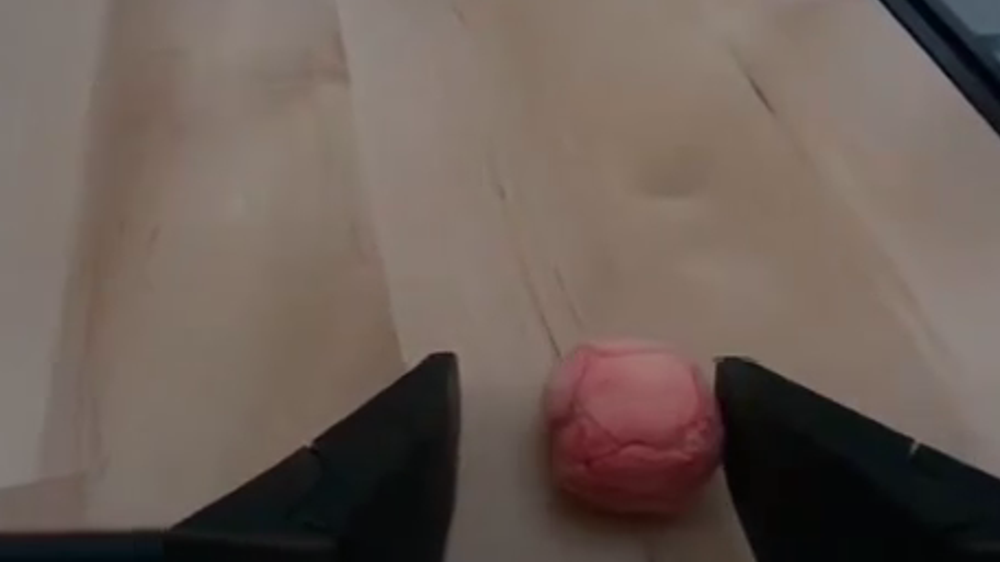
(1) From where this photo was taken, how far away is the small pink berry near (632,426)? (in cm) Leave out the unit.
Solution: 9.9
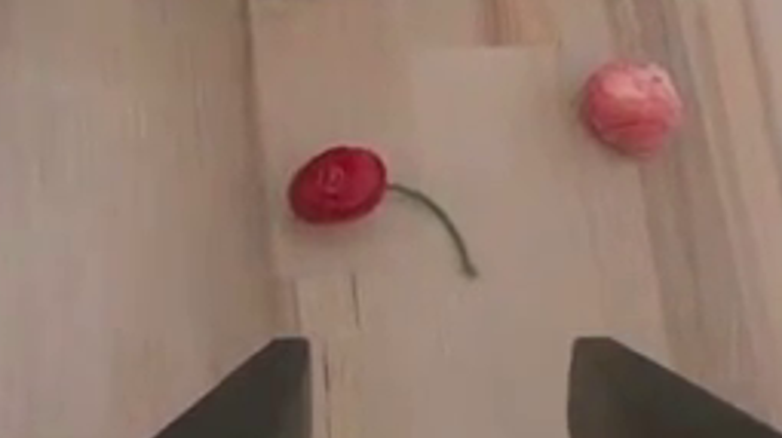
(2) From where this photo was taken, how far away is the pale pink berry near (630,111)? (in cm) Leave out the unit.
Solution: 29.1
